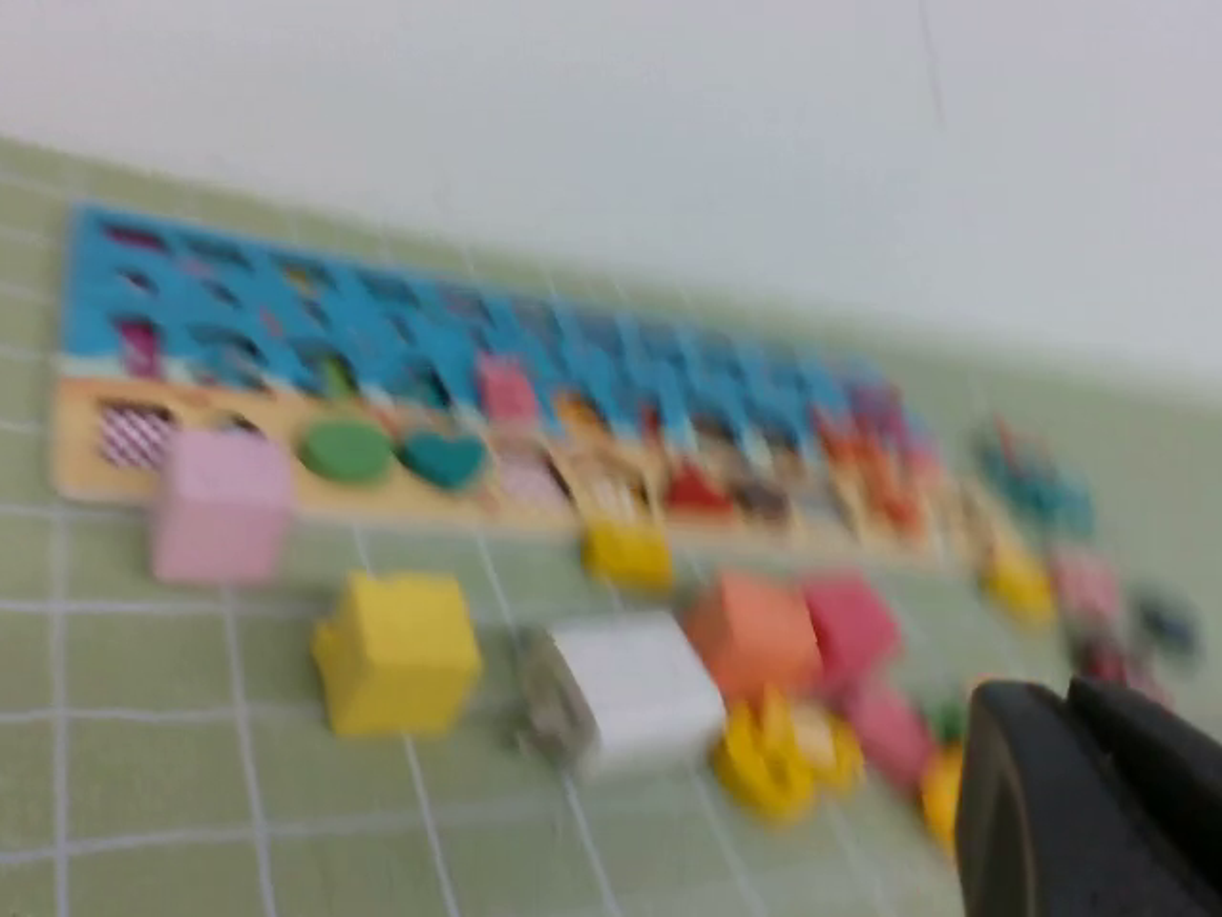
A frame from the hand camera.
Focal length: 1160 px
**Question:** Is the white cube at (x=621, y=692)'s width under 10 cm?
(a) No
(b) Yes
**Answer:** (b)

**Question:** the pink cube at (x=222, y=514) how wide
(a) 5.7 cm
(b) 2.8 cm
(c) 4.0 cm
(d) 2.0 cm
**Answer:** (c)

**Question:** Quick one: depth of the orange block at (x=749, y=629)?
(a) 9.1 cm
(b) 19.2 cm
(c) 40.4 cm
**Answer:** (c)

